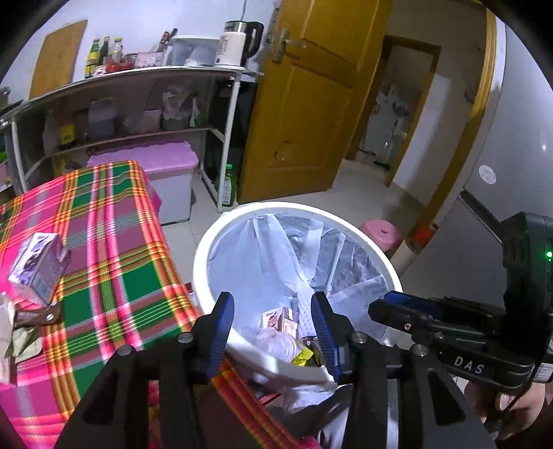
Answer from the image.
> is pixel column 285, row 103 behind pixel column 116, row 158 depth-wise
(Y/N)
Y.
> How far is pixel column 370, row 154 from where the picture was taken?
2.786 m.
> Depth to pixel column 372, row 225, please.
1.061 m.
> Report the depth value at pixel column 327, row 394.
0.187 m.
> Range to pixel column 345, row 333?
0.080 m.
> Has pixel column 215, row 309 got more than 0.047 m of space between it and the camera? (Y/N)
Y.
